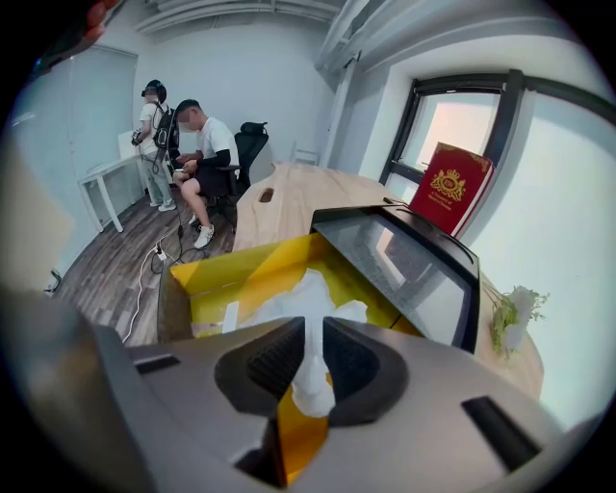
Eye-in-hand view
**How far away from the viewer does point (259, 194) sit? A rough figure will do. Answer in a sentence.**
Point (259, 194) sits about 39 centimetres away.

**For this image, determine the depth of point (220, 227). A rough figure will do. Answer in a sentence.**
The depth is 138 centimetres.

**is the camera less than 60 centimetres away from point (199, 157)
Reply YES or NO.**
NO

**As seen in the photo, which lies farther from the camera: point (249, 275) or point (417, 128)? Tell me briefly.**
Farther: point (417, 128)

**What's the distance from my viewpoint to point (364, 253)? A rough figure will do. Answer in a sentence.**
It's roughly 15 centimetres from the lens.

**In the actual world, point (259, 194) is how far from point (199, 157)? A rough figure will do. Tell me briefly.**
Straight line: 135 centimetres.

